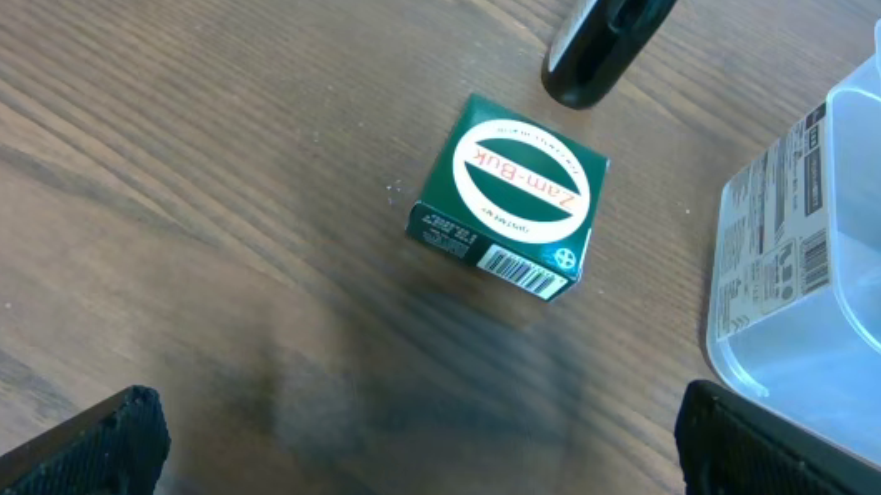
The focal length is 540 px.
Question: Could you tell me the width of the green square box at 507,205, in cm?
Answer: About 6.3 centimeters

